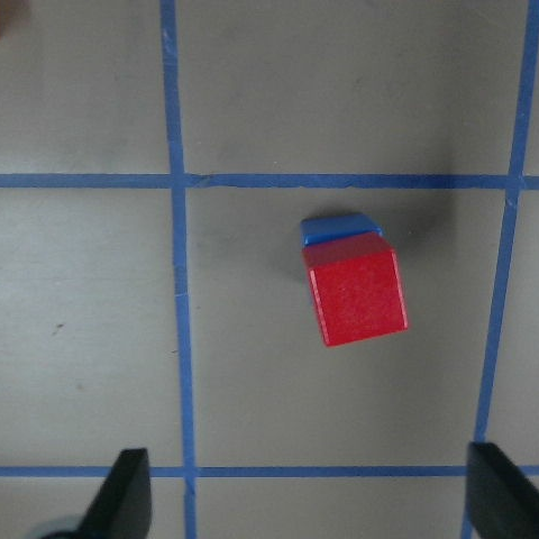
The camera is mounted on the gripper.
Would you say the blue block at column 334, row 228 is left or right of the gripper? right
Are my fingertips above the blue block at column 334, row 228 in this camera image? no
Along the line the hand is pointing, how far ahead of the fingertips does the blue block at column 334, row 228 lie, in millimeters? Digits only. 189
